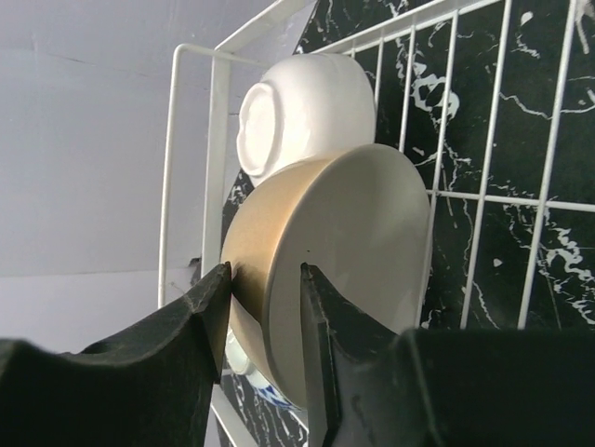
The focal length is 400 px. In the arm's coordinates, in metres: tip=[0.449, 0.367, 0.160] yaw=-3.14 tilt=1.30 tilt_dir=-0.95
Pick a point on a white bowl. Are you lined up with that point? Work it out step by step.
White bowl: pixel (308, 107)
Where the gripper would land if lowered vertically: (263, 275)
Gap right in the image: about -0.057 m (measured in the arm's xy plane; from this camera angle, the point appears right of the landing spot)
Gap up in the image: about 0.087 m
Image right, in the arm's axes = (cos(yaw), sin(yaw)) = (cos(-3.14), sin(-3.14)) = (-1.000, -0.002)
Image up, in the arm's axes = (-sin(yaw), cos(yaw)) = (0.002, -1.000)
Move = gap right * image right + gap up * image up = -0.057 * (-1.000, -0.002) + 0.087 * (0.002, -1.000) = (0.057, -0.087) m
New position = tip + move = (0.449, 0.367) + (0.057, -0.087) = (0.506, 0.280) m
Distance to move = sqrt(0.057^2 + (-0.087)^2) = 0.104 m
Lined up (within 0.02 m)? 0.104 >= 0.02, so no
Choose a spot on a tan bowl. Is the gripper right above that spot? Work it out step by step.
Tan bowl: pixel (351, 204)
Where the gripper would land if lowered vertically: (263, 275)
Gap right in the image: about -0.014 m (measured in the arm's xy plane; from this camera angle, the point appears right of the landing spot)
Gap up in the image: about 0.029 m
Image right, in the arm's axes = (cos(yaw), sin(yaw)) = (cos(-3.14), sin(-3.14)) = (-1.000, -0.002)
Image up, in the arm's axes = (-sin(yaw), cos(yaw)) = (0.002, -1.000)
Move = gap right * image right + gap up * image up = -0.014 * (-1.000, -0.002) + 0.029 * (0.002, -1.000) = (0.014, -0.029) m
New position = tip + move = (0.449, 0.367) + (0.014, -0.029) = (0.463, 0.338) m
Distance to move = sqrt(0.014^2 + (-0.029)^2) = 0.032 m
Lined up (within 0.02 m)? 0.032 >= 0.02, so no
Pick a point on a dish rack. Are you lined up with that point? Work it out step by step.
Dish rack: pixel (256, 25)
Where the gripper would land if lowered vertically: (263, 275)
Gap right in the image: about -0.082 m
Gap up in the image: about 0.141 m
Image right, in the arm's axes = (cos(yaw), sin(yaw)) = (cos(-3.14), sin(-3.14)) = (-1.000, -0.002)
Image up, in the arm's axes = (-sin(yaw), cos(yaw)) = (0.002, -1.000)
Move = gap right * image right + gap up * image up = -0.082 * (-1.000, -0.002) + 0.141 * (0.002, -1.000) = (0.082, -0.141) m
New position = tip + move = (0.449, 0.367) + (0.082, -0.141) = (0.531, 0.226) m
Distance to move = sqrt(0.082^2 + (-0.141)^2) = 0.163 m
Lined up (within 0.02 m)? 0.163 >= 0.02, so no
